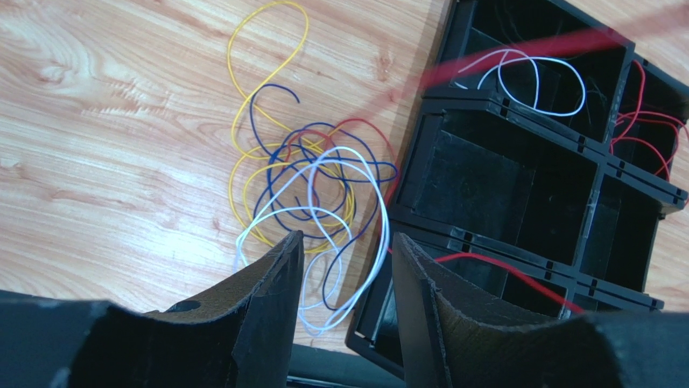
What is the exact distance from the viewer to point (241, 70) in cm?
31.0

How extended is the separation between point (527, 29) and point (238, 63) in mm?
292

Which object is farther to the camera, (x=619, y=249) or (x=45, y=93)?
(x=619, y=249)

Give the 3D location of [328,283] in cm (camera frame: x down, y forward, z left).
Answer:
(8.2, 33.6, 2.0)

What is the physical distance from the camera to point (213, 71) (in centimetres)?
30.3

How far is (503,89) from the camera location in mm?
386

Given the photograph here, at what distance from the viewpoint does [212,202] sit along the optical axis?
0.303 m

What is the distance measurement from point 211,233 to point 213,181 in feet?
0.146

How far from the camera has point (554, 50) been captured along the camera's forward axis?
1.237ft

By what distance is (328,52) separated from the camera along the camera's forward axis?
33.4 cm

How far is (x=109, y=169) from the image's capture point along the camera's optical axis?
0.917ft

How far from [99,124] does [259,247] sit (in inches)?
6.41

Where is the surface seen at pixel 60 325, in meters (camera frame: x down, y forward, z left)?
(0.012, 0.032, 0.027)

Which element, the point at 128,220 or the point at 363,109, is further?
the point at 363,109

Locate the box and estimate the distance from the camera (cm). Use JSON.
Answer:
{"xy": [493, 101], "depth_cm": 29.7}

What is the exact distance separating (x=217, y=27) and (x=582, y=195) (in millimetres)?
369

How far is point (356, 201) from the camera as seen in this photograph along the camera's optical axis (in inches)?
13.53
